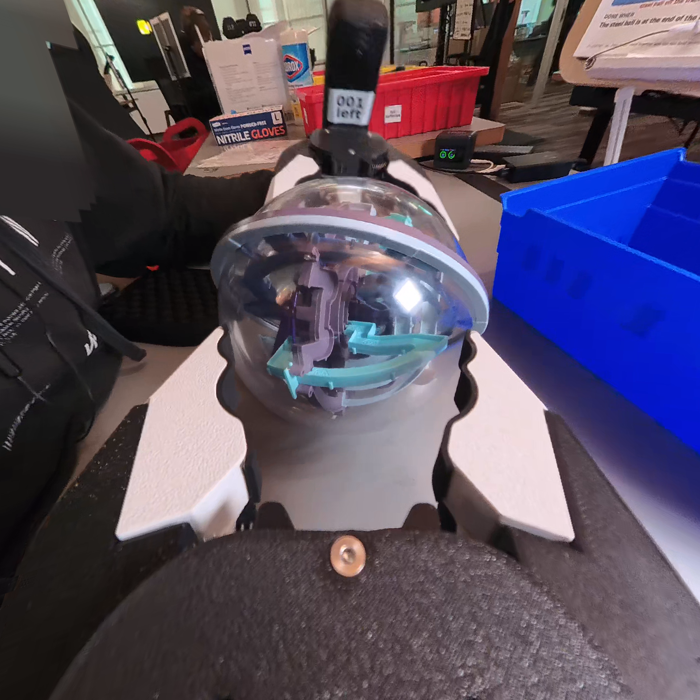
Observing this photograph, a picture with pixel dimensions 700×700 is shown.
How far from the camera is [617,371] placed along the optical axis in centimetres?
21.6

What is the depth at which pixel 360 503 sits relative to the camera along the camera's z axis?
18.8 cm

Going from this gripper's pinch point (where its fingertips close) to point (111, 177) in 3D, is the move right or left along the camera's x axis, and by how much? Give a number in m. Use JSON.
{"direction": "left", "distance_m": 0.268}

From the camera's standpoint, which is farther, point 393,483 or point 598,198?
point 598,198

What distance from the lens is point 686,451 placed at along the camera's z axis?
0.619ft

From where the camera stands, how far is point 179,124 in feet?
3.81

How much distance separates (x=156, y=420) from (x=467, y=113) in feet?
3.05

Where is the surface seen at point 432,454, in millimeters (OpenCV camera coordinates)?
(57, 73, 205)

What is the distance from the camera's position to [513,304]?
11.50 inches

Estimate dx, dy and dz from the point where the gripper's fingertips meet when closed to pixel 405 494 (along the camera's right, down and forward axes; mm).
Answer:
(36, 108, 36)

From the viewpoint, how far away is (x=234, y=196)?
15.51 inches

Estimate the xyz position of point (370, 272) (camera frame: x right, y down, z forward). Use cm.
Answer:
(0.8, -3.2, 12.3)

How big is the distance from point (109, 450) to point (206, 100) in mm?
2997

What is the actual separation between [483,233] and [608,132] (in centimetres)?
400.0

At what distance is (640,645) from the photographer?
1.71 inches

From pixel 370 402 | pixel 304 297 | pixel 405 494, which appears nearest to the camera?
pixel 304 297

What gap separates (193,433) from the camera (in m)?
0.08

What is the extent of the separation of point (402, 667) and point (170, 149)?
1.58 metres

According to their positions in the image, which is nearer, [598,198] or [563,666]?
[563,666]

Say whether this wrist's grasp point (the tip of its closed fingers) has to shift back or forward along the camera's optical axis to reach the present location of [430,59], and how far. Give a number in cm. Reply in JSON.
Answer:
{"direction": "forward", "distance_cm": 396.7}

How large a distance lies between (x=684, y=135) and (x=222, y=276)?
173.17 inches

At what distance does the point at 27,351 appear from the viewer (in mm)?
211

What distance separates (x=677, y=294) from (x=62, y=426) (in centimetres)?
42.3

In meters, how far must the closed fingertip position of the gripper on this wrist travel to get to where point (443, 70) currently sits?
1.01

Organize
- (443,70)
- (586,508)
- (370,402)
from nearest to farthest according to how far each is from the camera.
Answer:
1. (586,508)
2. (370,402)
3. (443,70)

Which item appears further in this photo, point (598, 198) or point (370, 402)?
point (598, 198)

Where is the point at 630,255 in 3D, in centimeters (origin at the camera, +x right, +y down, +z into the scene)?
(16.8, -5.6, 17.6)
